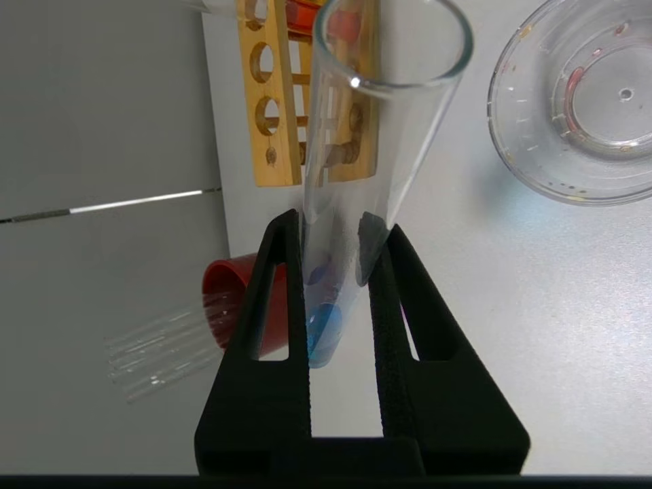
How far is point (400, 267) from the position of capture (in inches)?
4.36

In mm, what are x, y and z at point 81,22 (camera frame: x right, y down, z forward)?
(-212, -193, 361)

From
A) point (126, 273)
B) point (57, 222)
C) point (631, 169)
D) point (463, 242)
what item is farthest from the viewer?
point (126, 273)

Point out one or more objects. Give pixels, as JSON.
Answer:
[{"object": "blue tube", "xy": [370, 156]}]

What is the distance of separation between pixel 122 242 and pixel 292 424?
1.280ft

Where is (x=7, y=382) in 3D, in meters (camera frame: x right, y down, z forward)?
(-0.272, 0.118, 0.353)

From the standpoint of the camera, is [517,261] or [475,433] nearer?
[475,433]

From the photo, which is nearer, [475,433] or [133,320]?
[475,433]

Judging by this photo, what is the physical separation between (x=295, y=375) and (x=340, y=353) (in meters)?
0.314

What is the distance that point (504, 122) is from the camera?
247 millimetres

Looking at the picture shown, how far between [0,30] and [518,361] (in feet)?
1.458

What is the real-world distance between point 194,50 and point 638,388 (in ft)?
1.471

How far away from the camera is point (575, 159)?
0.740ft

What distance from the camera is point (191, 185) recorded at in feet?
1.486

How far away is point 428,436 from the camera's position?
69 mm

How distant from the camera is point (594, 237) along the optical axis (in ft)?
0.756

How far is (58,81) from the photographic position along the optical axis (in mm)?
354

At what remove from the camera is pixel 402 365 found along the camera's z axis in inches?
3.21
